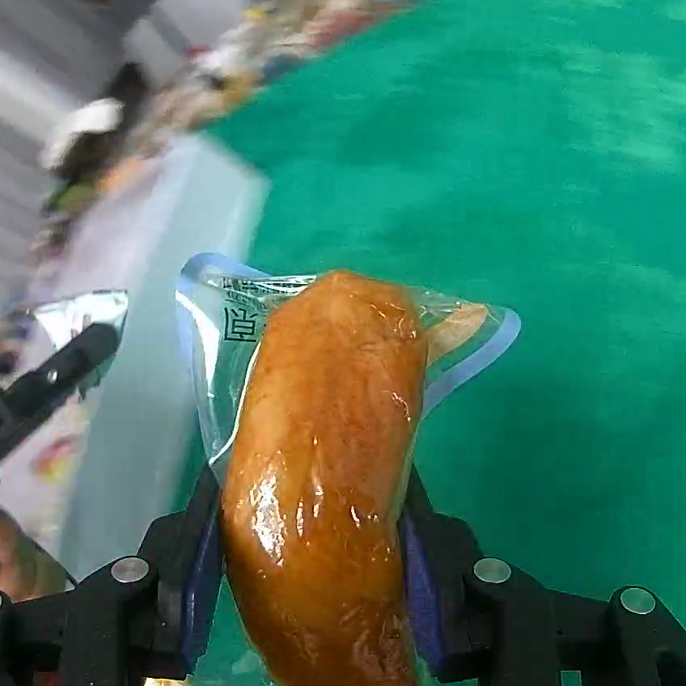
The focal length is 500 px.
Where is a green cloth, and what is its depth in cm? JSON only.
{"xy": [681, 141], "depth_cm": 20.8}
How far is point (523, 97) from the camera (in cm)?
30.7
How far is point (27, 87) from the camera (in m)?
1.574
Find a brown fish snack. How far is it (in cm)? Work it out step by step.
Position in the image: (331, 411)
Endpoints: (222, 507), (399, 507)
Span in pixels = 399 − 222 = 177 px
Physical span ≈ 3.5 cm
Distance = focal length × physical span / span in pixels = 500 × 3.5 / 177 = 9.9 cm
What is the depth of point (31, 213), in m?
2.406
